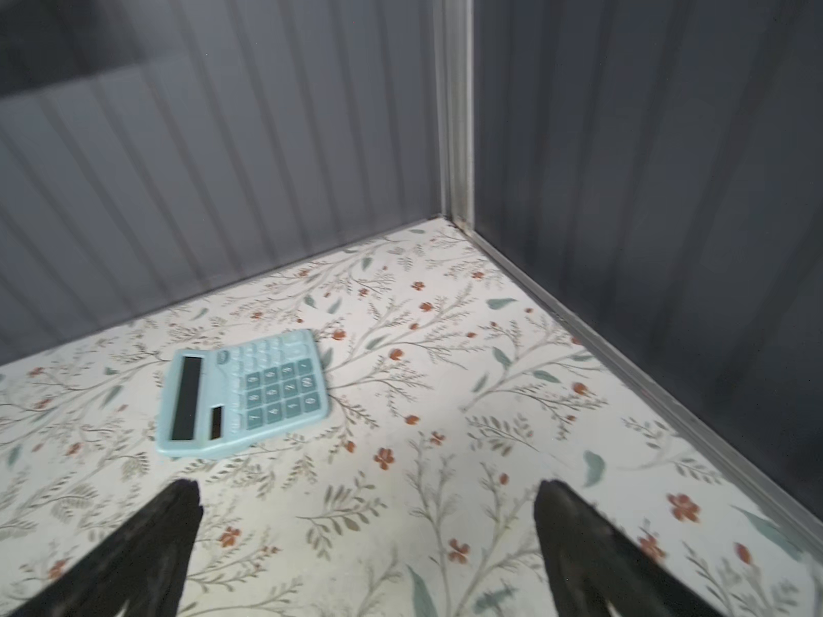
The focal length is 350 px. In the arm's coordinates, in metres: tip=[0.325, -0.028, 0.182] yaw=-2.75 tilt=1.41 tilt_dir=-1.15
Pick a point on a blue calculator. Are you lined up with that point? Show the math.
Blue calculator: at (242, 392)
Where the gripper would land if lowered straight down: below the picture
Offset right in the picture ≈ -0.146 m
Offset up in the picture ≈ 0.174 m
Picture right, in the arm's axes = (cos(yaw), sin(yaw)) = (cos(-2.75), sin(-2.75)) = (-0.924, -0.382)
Picture up, in the arm's axes = (-sin(yaw), cos(yaw)) = (0.382, -0.924)
Move = offset right × picture right + offset up × picture up = -0.146 × (-0.924, -0.382) + 0.174 × (0.382, -0.924) = (0.201, -0.105) m
New position = tip + move = (0.325, -0.028) + (0.201, -0.105) = (0.526, -0.133) m
Length of the move = √(0.201² + (-0.105)²) = 0.227 m
Lined up (within 0.02 m)? 0.227 ≥ 0.02, so no
